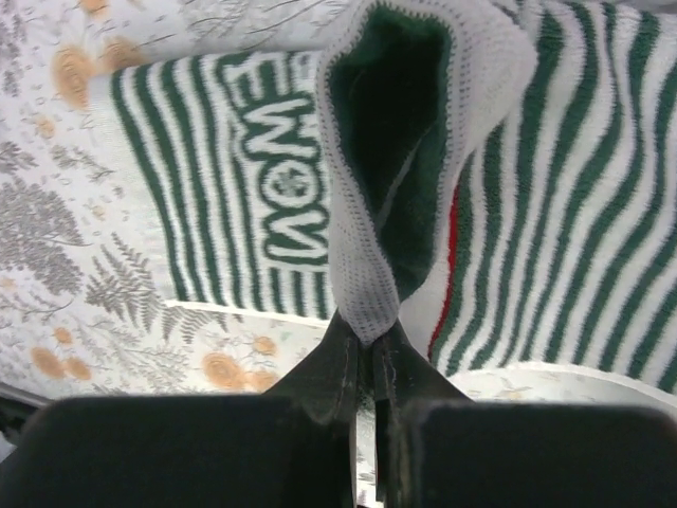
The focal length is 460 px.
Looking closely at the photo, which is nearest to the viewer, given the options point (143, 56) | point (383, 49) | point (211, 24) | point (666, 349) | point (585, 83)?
point (383, 49)

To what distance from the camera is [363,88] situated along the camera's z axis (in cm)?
11.0

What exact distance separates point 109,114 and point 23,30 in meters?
0.079

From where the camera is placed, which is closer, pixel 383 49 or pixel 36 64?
pixel 383 49

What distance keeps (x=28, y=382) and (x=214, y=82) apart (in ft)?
1.400

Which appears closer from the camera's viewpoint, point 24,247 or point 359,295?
point 359,295

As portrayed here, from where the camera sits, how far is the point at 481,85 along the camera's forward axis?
0.106 meters

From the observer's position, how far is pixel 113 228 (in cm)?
36.0

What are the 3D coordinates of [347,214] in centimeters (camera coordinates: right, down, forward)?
(0.2, -1.0, 11.2)

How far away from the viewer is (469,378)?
0.301m

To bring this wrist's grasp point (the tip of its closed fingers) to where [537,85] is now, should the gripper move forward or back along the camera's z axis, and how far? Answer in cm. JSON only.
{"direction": "forward", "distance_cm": 5.5}

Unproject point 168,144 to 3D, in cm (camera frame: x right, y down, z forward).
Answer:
(-10.7, -6.9, 29.9)

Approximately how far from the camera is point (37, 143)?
1.146 ft

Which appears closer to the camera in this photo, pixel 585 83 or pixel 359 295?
pixel 359 295

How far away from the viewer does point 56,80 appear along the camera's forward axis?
31.9cm

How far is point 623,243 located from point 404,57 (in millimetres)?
178

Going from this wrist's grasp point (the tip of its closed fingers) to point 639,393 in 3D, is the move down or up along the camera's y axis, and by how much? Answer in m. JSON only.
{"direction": "down", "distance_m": 0.064}

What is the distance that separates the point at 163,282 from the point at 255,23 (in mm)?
207

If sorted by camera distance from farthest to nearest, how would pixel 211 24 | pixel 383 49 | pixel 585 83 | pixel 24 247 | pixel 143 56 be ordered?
pixel 24 247
pixel 143 56
pixel 211 24
pixel 585 83
pixel 383 49

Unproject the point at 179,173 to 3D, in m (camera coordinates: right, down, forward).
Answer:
(-0.104, -0.053, 0.309)

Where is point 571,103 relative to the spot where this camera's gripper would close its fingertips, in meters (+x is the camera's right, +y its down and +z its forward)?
(0.097, -0.089, 0.055)

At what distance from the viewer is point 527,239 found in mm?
244

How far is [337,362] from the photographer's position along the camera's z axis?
9.5cm

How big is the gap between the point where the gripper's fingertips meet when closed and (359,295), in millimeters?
32

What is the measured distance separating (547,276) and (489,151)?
0.079 meters

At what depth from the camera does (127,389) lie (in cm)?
44.9

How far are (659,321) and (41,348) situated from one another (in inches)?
20.60
